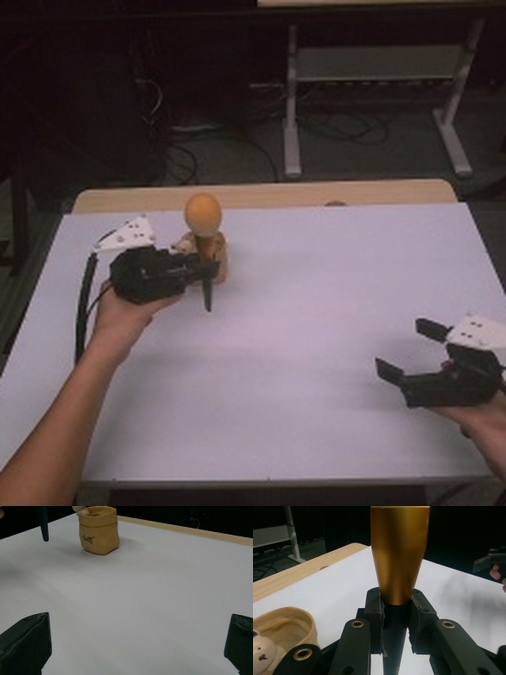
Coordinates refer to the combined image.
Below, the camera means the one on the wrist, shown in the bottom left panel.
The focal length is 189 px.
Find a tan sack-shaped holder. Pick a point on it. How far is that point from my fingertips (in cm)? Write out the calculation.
Where the fingertips would meet: pixel (133, 619), depth ≈ 11.2 cm
Tan sack-shaped holder: pixel (99, 530), depth ≈ 35.5 cm
Ahead = object depth - fingertip depth = 35.5 - 11.2 = 24.3 cm
Right of the fingertips ≈ -4.5 cm
Down from the fingertips ≈ -15.0 cm
Total distance = √(ahead² + right² + down²) = √(24.3² + (-4.5)² + (-15.0)²) = 28.9 cm
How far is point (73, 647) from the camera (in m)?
0.217
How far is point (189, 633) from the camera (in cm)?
21.6
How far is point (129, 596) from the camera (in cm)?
27.8
